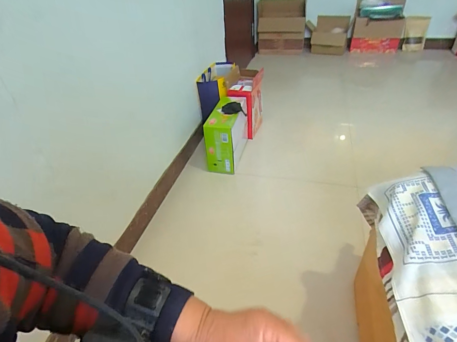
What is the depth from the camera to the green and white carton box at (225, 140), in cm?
129.9
